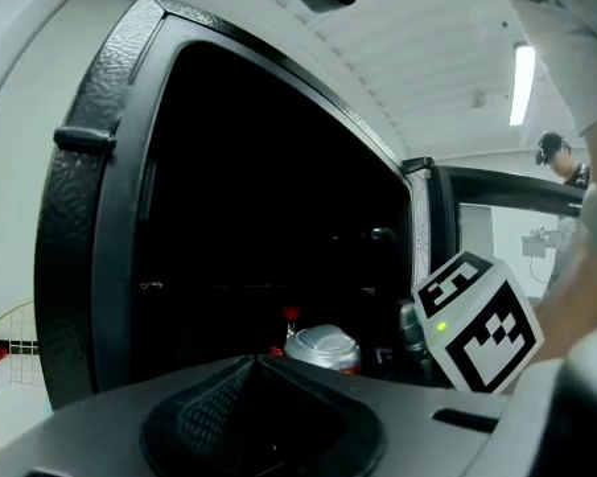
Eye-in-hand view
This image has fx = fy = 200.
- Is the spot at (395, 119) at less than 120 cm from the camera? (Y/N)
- N.
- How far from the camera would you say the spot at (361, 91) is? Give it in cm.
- About 195.0 cm from the camera.
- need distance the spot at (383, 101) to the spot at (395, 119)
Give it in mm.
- It's about 376 mm.
